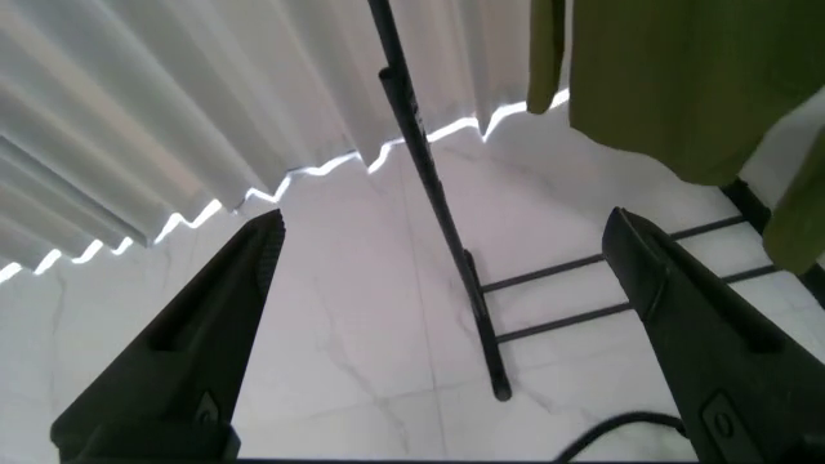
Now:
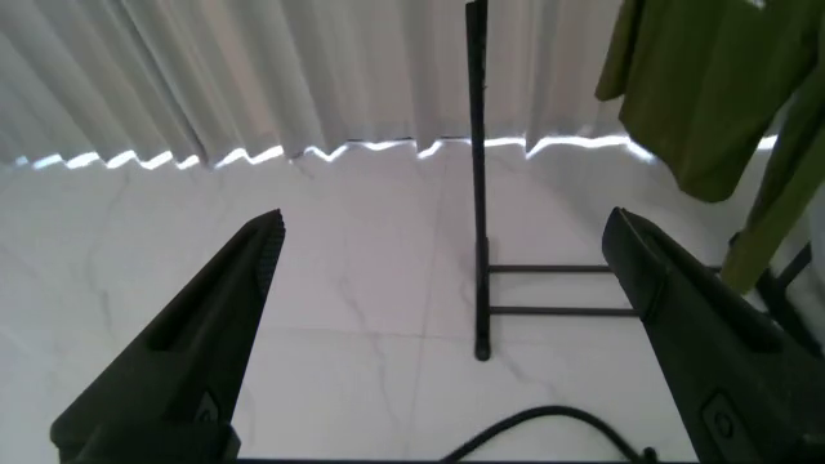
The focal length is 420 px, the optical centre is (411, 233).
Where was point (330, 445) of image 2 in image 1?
out of view
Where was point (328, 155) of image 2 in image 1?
[271, 194]
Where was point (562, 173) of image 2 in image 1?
[526, 148]
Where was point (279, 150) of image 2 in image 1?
[216, 204]
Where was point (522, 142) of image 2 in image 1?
[474, 123]
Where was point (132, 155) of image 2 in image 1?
[57, 255]
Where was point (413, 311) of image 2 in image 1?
[416, 360]
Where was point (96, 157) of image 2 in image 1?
[19, 268]
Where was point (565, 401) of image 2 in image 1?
[601, 423]
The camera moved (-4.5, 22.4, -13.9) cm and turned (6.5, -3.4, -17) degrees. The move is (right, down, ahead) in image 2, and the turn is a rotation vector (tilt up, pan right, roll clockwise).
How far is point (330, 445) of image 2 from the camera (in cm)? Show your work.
In image 1: out of view, so can't triangulate
Depth by eye ≈ 92.4 cm
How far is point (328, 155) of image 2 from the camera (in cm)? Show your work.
In image 1: (271, 194)
Lens distortion: small
Corrected for the turn = (271, 194) rotated by (-6.5, 3.4, 17) degrees = (309, 207)
Disparity in y = 207 - 155 = 52 px
Pixels from centre = 207 - 233 = -26 px
Depth = (focal length * move down - pixels from centre * move ahead) / disparity = (420 * 22.4 - (-26) * (-13.9)) / 52 = (9408 - 361.4) / 52 = 9046.6 / 52 = 174.0 cm
